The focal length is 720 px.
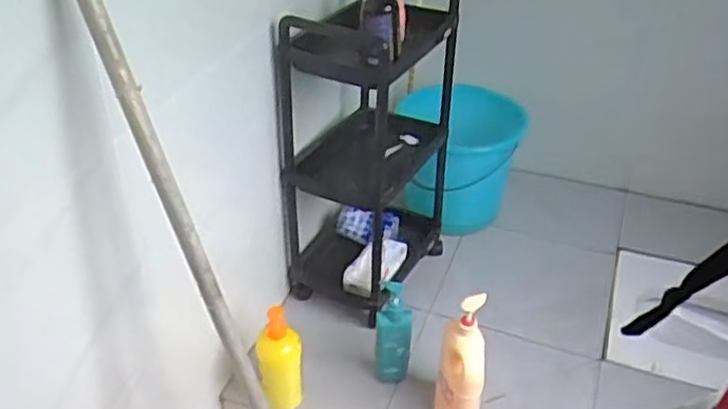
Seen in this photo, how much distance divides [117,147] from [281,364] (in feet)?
1.737

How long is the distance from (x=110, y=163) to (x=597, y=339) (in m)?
1.060

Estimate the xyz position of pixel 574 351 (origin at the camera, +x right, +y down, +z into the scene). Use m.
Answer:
(0.438, 0.306, 1.498)

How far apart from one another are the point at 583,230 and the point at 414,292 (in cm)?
47.4

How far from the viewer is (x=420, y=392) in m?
1.419

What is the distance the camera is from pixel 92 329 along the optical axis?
106.1cm

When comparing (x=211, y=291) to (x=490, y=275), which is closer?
(x=211, y=291)

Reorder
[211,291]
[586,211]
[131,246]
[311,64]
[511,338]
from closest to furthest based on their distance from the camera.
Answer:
[211,291]
[131,246]
[311,64]
[511,338]
[586,211]

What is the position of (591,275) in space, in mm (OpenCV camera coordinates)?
(525, 165, 1664)

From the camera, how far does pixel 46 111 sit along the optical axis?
881 millimetres

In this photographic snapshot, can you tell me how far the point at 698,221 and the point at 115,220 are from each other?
128.1 cm

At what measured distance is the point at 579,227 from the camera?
174.1 centimetres

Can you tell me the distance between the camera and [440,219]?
1646mm

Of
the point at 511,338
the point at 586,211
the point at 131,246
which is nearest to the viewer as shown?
the point at 131,246

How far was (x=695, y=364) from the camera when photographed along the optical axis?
143.5 centimetres

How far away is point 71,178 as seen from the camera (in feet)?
3.091

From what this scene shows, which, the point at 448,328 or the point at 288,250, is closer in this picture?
the point at 448,328

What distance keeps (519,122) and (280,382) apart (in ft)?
2.374

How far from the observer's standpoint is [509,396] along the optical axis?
1.410m

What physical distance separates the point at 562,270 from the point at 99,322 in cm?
105.2

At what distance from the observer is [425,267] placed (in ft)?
5.242

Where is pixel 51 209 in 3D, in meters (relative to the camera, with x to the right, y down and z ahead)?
(-0.412, 0.006, 0.949)

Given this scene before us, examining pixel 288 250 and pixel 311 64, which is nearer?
pixel 311 64
